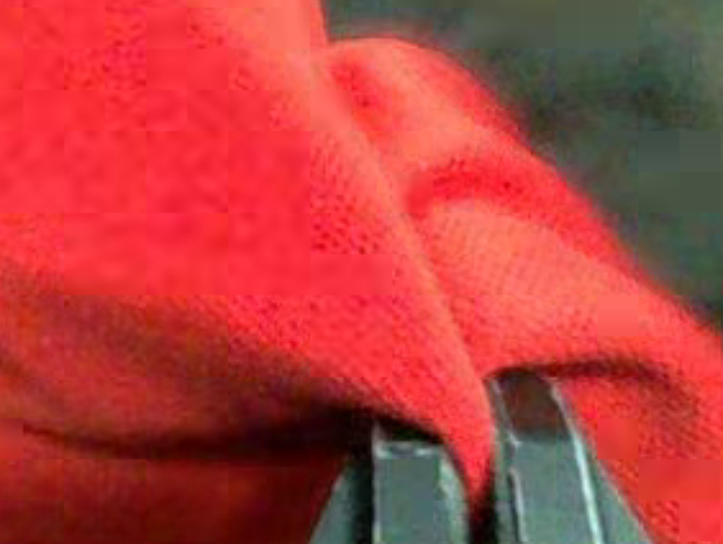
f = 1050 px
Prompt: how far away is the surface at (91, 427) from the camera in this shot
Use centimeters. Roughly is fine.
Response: roughly 11 cm

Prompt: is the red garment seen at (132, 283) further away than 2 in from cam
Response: yes

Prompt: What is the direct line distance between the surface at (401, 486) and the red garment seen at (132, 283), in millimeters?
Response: roughly 36 mm

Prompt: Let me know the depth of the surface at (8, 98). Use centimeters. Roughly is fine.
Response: roughly 12 cm

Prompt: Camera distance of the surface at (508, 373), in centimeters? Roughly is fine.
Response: roughly 10 cm

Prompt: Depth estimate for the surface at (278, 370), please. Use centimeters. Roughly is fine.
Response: roughly 9 cm

